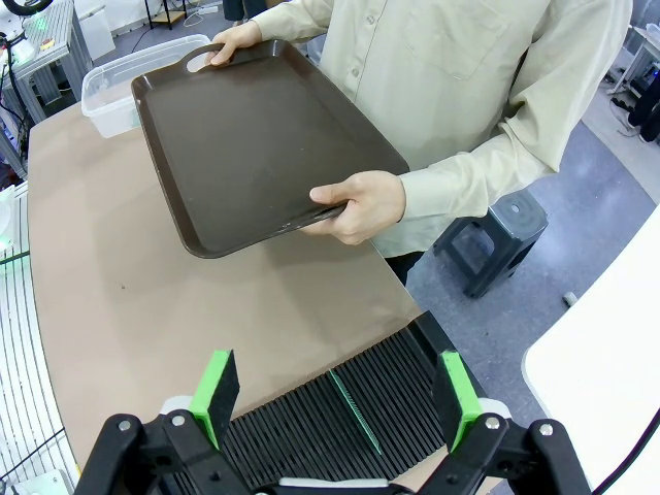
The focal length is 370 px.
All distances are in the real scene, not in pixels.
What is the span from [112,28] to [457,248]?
3192 millimetres

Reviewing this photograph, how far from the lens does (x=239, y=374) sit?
1.652ft

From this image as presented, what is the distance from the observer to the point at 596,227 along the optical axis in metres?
1.833

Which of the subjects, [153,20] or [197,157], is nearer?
[197,157]

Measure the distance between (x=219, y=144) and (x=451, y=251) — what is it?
136.2 centimetres

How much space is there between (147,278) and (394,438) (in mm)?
456

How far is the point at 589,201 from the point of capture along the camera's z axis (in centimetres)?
193.3

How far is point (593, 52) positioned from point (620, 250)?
6.796ft

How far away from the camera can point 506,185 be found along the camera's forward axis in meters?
0.449

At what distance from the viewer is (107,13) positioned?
2.189m

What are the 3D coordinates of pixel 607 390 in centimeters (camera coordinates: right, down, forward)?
(52.0, 25.1, 51.9)

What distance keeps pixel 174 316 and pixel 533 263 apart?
1689mm

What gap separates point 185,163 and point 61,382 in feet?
1.330

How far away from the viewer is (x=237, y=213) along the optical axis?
0.420 meters

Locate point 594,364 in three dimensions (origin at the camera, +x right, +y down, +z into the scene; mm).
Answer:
(494, 203, 545)

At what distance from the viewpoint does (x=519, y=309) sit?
1.529 metres

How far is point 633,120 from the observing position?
2401 millimetres

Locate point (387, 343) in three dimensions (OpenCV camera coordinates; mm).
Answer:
(83, 128, 526)

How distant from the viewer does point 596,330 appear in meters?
0.579

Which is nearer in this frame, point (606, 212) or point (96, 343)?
point (96, 343)

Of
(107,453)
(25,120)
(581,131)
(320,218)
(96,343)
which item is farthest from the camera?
(581,131)

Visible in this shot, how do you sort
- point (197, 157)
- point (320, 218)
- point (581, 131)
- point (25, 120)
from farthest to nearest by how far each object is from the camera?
point (581, 131)
point (25, 120)
point (197, 157)
point (320, 218)

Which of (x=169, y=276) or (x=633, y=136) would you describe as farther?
(x=633, y=136)
